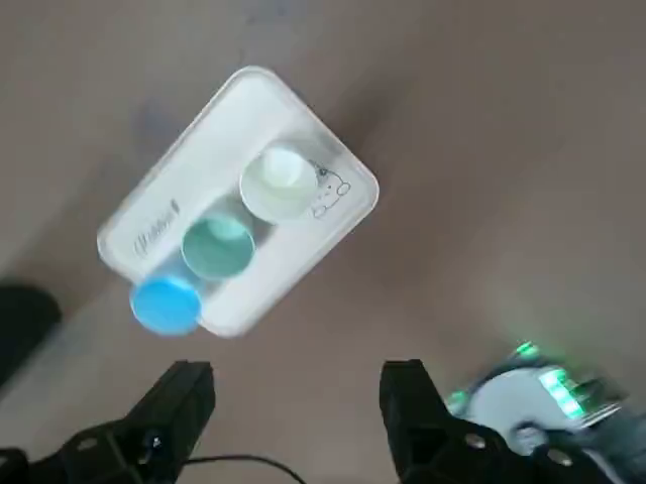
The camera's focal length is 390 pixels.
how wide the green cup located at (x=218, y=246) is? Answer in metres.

0.087 m

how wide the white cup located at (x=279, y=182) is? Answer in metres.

0.088 m

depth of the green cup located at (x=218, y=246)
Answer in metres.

0.449 m

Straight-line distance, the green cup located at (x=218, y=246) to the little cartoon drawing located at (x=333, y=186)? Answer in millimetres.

154 mm

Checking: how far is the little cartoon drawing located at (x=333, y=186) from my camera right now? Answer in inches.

18.7 in

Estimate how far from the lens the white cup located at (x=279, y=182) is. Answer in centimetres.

46.5 cm

